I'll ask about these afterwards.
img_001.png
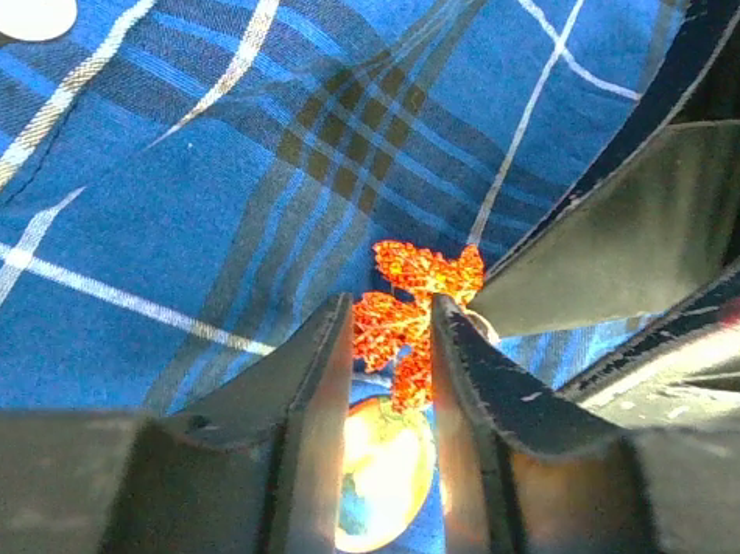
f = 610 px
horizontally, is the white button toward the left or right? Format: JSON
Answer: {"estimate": "left"}
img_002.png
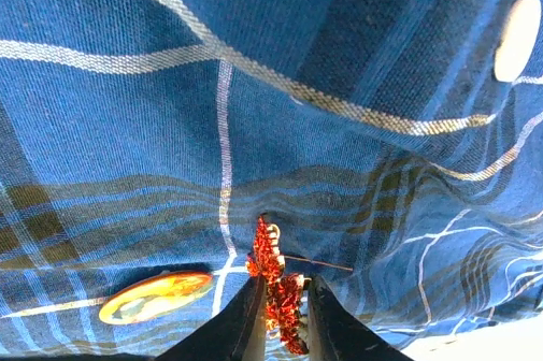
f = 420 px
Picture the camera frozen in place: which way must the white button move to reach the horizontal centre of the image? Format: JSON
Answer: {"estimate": "left"}
